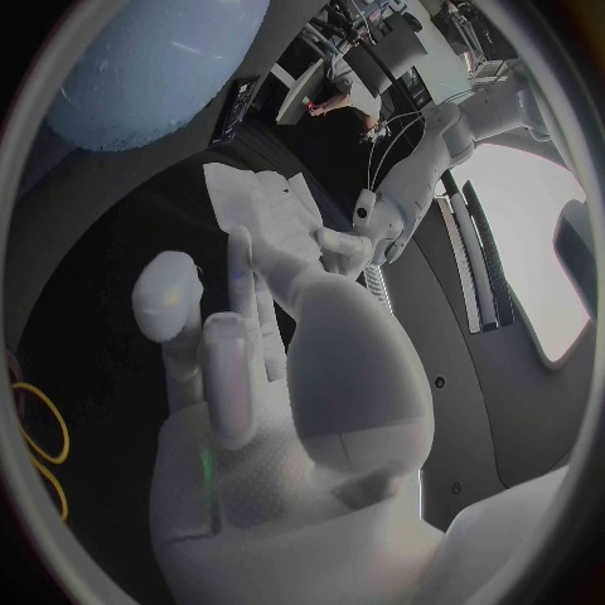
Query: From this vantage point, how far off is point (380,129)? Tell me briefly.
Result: By my estimate, point (380,129) is 4.6 ft from the camera.
